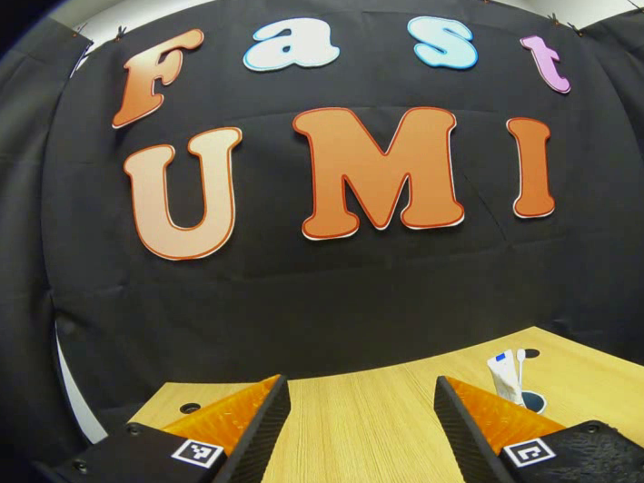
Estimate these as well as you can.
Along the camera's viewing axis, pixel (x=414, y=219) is 46.3 cm out.
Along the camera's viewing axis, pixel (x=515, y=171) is 44.5 cm out.
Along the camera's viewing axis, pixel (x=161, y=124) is 44.7 cm out.
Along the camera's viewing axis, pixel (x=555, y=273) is 46.4 cm out.
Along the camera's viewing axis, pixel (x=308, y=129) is 45.0 cm out.
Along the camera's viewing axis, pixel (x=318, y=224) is 46.1 cm out.
